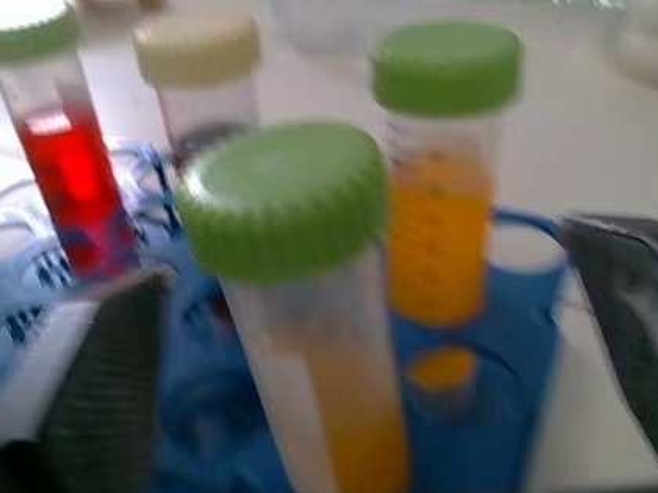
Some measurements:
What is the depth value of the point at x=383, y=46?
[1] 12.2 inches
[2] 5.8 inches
[2]
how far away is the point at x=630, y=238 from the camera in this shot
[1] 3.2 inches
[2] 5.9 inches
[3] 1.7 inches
[1]
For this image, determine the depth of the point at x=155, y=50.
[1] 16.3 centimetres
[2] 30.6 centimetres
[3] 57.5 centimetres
[1]
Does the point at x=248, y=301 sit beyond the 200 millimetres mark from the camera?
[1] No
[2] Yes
[1]
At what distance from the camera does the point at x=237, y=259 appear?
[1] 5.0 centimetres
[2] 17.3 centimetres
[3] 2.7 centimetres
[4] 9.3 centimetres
[4]
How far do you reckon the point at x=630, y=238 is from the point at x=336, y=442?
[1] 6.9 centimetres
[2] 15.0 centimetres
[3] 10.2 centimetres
[1]
